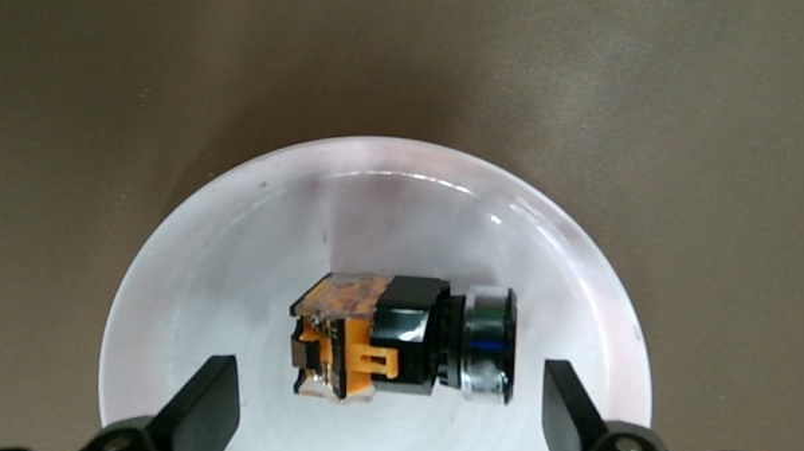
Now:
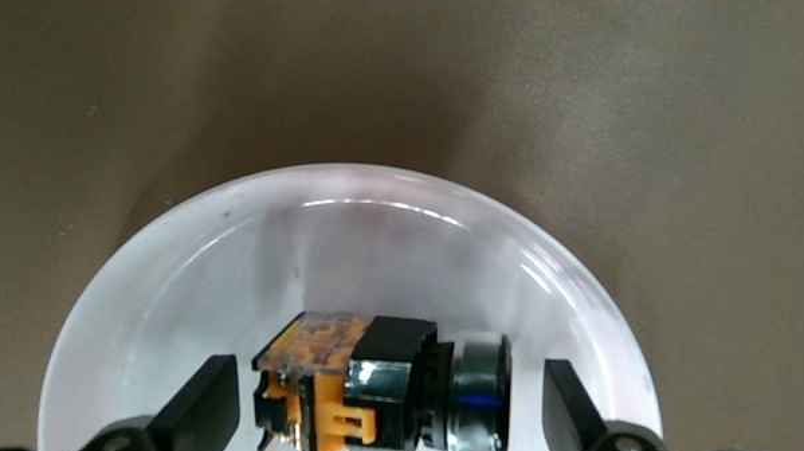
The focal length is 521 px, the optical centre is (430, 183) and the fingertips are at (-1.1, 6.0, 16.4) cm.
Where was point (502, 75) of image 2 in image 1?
[508, 61]
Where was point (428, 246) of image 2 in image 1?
[443, 211]
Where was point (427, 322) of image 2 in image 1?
[441, 281]
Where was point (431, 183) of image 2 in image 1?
[446, 155]
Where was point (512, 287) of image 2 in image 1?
[518, 248]
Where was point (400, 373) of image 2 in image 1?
[419, 320]
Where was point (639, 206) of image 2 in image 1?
[631, 178]
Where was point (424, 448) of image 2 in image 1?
[440, 386]
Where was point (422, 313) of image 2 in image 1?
[436, 271]
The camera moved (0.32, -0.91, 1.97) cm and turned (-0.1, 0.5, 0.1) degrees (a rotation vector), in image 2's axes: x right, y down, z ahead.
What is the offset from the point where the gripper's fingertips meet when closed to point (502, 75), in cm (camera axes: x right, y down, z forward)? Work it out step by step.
In image 1: (508, 61)
Lens distortion: small
With the camera's turn undone = (508, 61) rotated by (0.1, -0.5, -0.1) degrees = (503, 60)
Parallax in y = 60 − 75 = -15 px
Pixels from centre = 60 − 183 = -123 px
Depth = (focal length × move down − pixels from centre × move ahead) / parallax = (521 × (-0.91) − (-123) × 1.97) / (-15) = (-474.11 − (-242.31)) / (-15) = -231.8 / (-15) = 15.5 cm
Right of the camera = (x − centre x) × depth / focal length = (502 − 430) × 15.5 / 521 = 2.1 cm
Down from the camera = (y − centre y) × depth / focal length = (75 − 183) × 15.5 / 521 = -3.2 cm
Offset = (right, down, depth) − fingertips = (2.1, -3.2, 15.5) − (-1.1, 6.0, 16.4) = (3.2, -9.2, -0.9) cm
Between the fingers? no
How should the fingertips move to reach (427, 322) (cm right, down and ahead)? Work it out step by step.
In image 1: (441, 281)
Lens distortion: small
With the camera's turn undone = (441, 281) rotated by (0.1, -0.5, -0.1) degrees = (437, 280)
Parallax in y = 280 − 322 = -42 px
Pixels from centre = 280 − 183 = 97 px
Depth = (focal length × move down − pixels from centre × move ahead) / parallax = (521 × (-0.91) − 97 × 1.97) / (-42) = (-474.11 − 191.09) / (-42) = -665.2 / (-42) = 15.8 cm
Right of the camera = (x − centre x) × depth / focal length = (427 − 430) × 15.8 / 521 = -0.1 cm
Down from the camera = (y − centre y) × depth / focal length = (322 − 183) × 15.8 / 521 = 4.2 cm
Offset = (right, down, depth) − fingertips = (-0.1, 4.2, 15.8) − (-1.1, 6.0, 16.4) = (1.0, -1.8, -0.6) cm
Between the fingers? maybe
